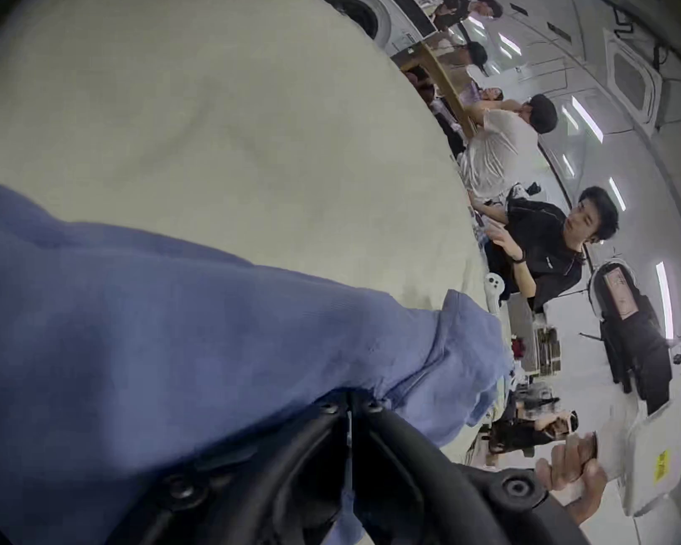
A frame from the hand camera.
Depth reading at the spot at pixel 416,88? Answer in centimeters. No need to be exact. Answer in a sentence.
The spot at pixel 416,88 sits 164 cm from the camera.

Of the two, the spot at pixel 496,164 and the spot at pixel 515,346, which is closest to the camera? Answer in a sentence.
Of the spot at pixel 515,346 and the spot at pixel 496,164, the one nearer the lens is the spot at pixel 496,164.

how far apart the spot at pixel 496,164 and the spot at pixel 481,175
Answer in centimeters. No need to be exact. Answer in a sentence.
The 3D distance between the spot at pixel 496,164 and the spot at pixel 481,175 comes to 11 cm.

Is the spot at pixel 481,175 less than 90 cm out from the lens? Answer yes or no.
No

